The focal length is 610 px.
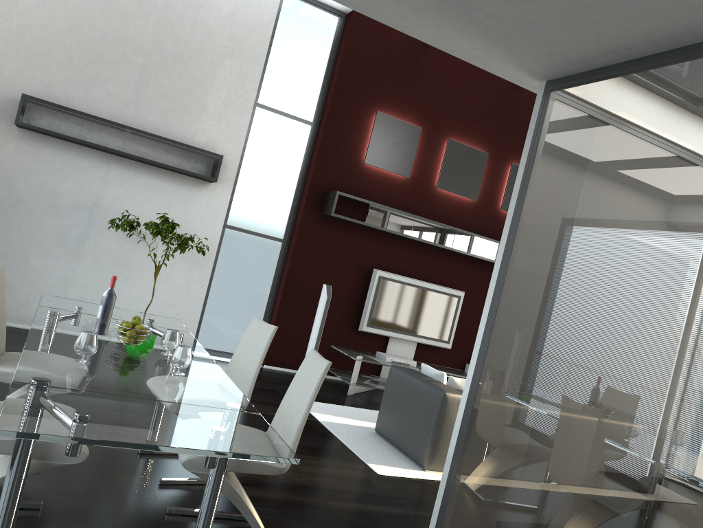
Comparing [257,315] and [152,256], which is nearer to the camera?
[152,256]

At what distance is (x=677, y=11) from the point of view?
2.37 m

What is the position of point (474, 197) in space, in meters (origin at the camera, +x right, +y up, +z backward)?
(1.68, 0.91, -8.37)

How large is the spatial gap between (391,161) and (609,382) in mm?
5545

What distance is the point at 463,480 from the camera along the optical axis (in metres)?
3.26

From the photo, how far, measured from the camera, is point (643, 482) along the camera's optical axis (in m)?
2.34

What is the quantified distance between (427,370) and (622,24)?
355cm

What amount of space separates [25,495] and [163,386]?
3.24 ft

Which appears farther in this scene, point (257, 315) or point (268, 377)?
point (257, 315)

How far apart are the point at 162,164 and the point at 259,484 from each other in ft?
12.7

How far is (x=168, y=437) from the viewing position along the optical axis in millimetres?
1992

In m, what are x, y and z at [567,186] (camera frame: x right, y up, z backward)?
(1.09, 0.39, -3.07)

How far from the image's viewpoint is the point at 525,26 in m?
2.82

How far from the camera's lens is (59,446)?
94.2 inches

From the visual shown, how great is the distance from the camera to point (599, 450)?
100 inches

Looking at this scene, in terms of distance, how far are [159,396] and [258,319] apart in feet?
5.02

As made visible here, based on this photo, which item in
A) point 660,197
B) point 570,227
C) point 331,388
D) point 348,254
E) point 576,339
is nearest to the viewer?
point 660,197

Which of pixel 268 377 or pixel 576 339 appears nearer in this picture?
pixel 576 339

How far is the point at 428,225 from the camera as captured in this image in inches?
308

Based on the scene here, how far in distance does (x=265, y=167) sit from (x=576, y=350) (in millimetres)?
5295

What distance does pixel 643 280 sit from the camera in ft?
8.36

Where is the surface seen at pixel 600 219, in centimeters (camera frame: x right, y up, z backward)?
(116, 21, -283)

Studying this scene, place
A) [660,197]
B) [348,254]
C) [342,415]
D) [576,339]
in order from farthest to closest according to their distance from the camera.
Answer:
1. [348,254]
2. [342,415]
3. [576,339]
4. [660,197]
